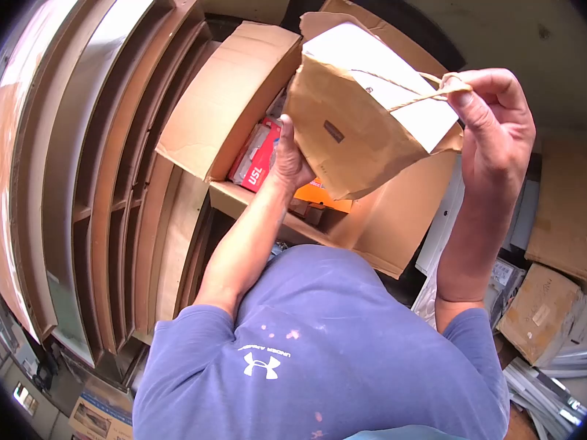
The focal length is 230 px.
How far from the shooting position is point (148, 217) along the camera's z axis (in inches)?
26.06

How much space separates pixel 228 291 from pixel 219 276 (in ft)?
0.096

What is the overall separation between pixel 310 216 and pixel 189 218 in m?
0.453

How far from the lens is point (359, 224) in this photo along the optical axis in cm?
57.7

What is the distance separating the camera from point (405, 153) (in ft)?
0.605

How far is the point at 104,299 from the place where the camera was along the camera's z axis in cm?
47.3

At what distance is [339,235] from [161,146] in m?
0.540

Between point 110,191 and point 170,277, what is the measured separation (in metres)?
0.489

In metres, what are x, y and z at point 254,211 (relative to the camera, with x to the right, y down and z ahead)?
(-0.068, -0.015, 0.387)

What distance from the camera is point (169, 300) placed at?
0.822m

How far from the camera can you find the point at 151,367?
0.595ft

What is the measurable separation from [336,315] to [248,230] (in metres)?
0.195

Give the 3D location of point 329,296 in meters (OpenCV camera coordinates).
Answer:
(0.052, 0.112, 0.313)

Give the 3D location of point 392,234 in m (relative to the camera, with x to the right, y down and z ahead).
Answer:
(0.262, 0.038, 0.553)

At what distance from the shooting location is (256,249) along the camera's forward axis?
1.254ft

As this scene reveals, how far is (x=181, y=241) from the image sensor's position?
31.34 inches

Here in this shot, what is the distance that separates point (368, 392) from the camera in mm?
160
